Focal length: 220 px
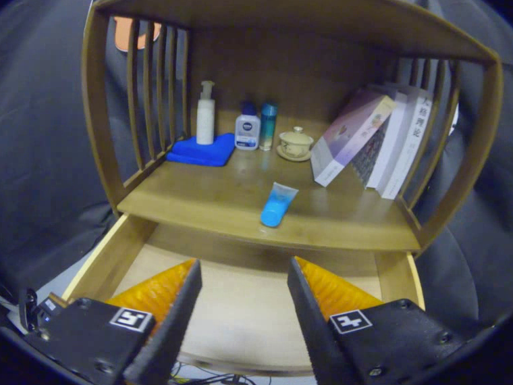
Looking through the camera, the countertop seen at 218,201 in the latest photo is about 0.37 m away.
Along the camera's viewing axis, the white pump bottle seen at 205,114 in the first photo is 0.49 m out.
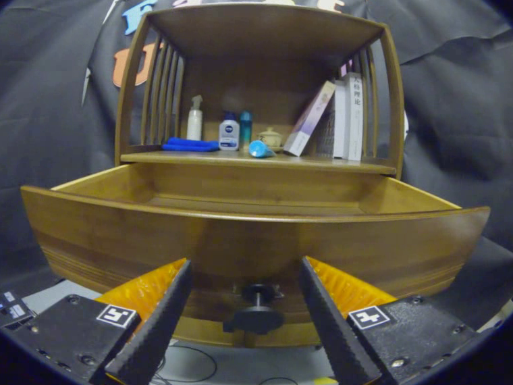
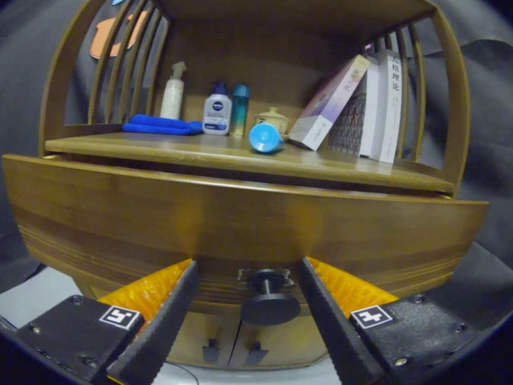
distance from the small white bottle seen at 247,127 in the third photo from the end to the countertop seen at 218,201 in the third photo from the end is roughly 0.25 m
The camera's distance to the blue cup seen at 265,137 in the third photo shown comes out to 0.21 m.
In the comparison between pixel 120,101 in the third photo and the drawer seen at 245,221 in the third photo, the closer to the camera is the drawer seen at 245,221 in the third photo.
